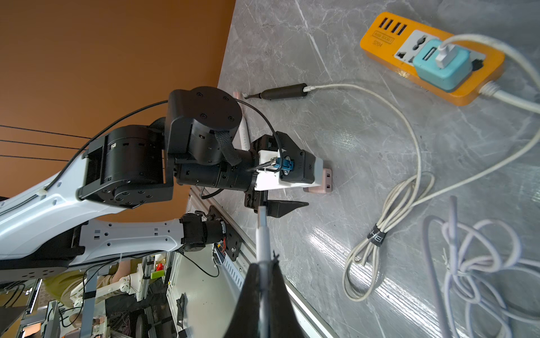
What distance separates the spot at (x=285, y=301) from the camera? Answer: ~2.7 inches
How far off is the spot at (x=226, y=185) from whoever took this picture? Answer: ~10.1 inches
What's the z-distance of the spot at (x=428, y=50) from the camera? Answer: ~7.7 inches
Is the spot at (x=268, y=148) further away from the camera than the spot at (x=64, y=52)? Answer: no
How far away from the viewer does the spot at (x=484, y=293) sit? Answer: ~7.9 inches
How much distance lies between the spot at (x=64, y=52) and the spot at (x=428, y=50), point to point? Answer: ~30.7 inches
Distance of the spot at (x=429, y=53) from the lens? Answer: ~7.7 inches
